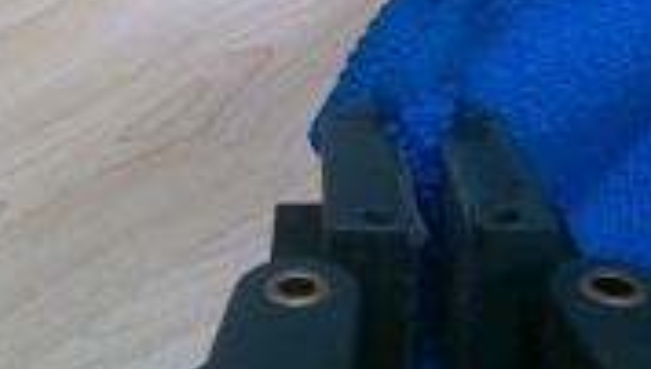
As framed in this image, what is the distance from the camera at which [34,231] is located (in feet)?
0.762

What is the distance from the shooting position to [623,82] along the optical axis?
11.2cm

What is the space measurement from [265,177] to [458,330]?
16.8 centimetres

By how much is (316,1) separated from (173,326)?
0.130m

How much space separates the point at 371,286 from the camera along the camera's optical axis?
7.9 centimetres

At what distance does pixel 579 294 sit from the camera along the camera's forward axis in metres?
0.069

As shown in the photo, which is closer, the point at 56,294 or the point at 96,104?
the point at 56,294

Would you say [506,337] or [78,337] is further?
[78,337]

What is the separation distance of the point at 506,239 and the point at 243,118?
188 mm

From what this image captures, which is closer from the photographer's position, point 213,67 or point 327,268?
point 327,268

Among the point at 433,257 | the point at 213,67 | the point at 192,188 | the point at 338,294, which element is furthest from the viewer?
the point at 213,67

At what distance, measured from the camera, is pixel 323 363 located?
2.44 inches

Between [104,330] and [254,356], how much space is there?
16.7 centimetres

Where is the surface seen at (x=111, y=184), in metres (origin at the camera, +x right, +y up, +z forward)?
(-0.065, 0.000, 0.242)

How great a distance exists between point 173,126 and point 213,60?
0.098ft

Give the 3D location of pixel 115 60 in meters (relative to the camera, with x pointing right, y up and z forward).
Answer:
(-0.071, 0.042, 0.266)

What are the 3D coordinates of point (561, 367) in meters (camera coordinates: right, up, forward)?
(0.019, -0.015, 0.067)

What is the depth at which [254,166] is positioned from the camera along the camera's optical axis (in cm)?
24.8

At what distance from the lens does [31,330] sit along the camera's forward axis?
0.217m

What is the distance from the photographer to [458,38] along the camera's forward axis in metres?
0.101

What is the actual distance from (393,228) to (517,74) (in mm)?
38

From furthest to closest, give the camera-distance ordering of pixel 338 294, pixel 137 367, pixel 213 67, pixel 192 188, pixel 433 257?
1. pixel 213 67
2. pixel 192 188
3. pixel 137 367
4. pixel 433 257
5. pixel 338 294

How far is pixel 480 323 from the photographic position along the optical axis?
7.8 cm
